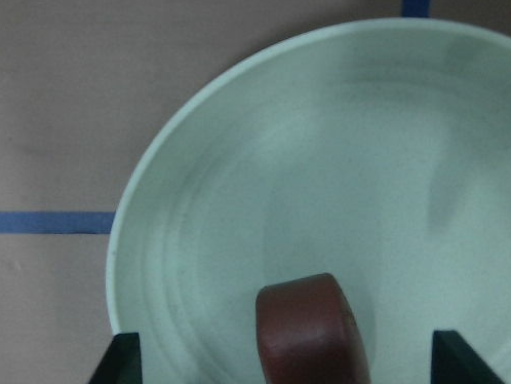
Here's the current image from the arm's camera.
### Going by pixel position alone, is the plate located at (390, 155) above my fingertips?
yes

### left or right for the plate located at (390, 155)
right

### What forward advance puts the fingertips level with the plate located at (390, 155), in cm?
2.8cm

